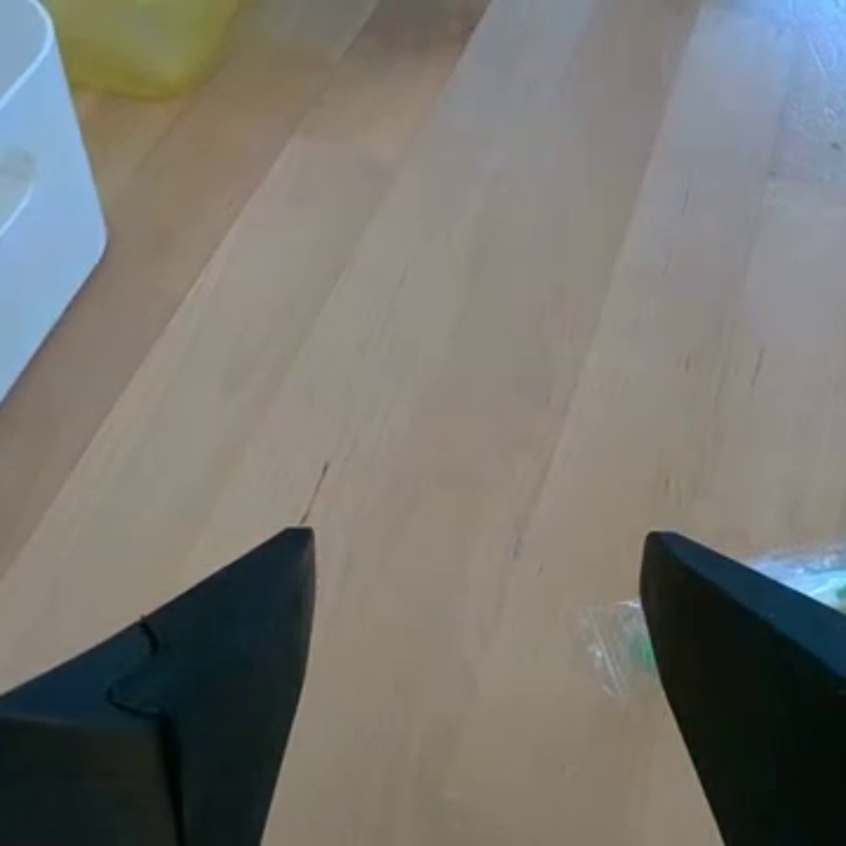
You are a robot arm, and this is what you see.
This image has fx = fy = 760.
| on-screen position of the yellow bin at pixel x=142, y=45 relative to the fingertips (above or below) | above |
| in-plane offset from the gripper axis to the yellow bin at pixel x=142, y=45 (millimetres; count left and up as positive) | +116, +97 |
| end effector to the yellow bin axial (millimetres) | 239 |
